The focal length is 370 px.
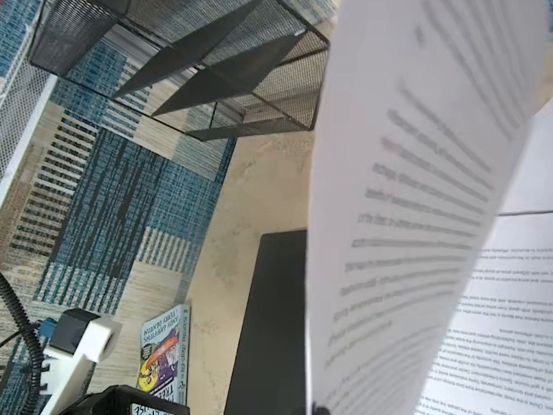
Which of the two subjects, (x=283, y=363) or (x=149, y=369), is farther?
(x=149, y=369)

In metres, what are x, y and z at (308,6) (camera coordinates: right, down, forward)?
(0.047, -0.256, 0.518)

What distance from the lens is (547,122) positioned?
0.346 m

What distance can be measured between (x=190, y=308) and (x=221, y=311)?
11.7cm

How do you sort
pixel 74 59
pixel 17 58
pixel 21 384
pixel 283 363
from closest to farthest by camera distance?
pixel 283 363
pixel 74 59
pixel 17 58
pixel 21 384

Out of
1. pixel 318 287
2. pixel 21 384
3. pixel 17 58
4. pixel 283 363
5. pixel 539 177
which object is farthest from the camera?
pixel 21 384

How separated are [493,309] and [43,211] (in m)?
0.734

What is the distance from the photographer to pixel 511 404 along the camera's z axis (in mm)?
292

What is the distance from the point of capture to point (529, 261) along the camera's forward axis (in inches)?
12.45

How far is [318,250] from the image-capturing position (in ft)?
0.258

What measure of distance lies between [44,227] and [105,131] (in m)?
0.200

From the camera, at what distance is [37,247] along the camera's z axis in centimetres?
71.0

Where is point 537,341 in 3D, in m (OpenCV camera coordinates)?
(0.222, 0.107, 0.292)

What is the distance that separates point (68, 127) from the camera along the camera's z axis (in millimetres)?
732

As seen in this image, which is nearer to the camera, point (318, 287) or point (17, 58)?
point (318, 287)

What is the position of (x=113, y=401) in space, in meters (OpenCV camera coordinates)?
(-0.166, 0.188, 0.394)

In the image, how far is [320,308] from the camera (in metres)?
0.083

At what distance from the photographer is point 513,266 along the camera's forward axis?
1.066ft

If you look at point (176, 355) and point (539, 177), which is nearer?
point (539, 177)

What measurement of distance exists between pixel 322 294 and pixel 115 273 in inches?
30.87

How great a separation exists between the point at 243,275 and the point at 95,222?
322mm

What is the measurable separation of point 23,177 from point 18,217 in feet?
0.216

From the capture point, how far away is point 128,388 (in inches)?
15.75
